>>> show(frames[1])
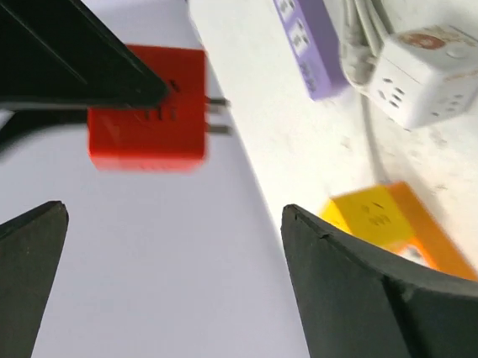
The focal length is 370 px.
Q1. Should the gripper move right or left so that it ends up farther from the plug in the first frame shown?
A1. left

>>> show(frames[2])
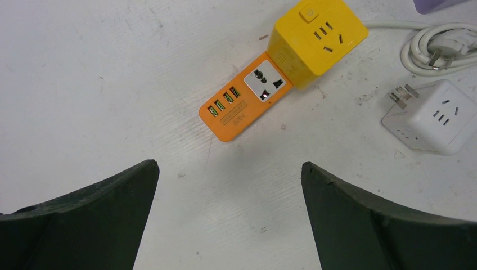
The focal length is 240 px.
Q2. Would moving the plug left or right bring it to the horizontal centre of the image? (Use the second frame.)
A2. left

